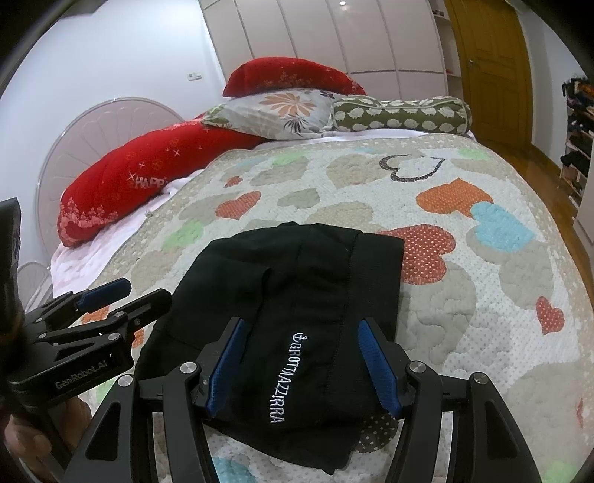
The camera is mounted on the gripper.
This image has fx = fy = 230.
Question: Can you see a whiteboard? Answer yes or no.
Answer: No.

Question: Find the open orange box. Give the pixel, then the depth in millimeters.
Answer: Not found.

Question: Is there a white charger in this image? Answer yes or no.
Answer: No.

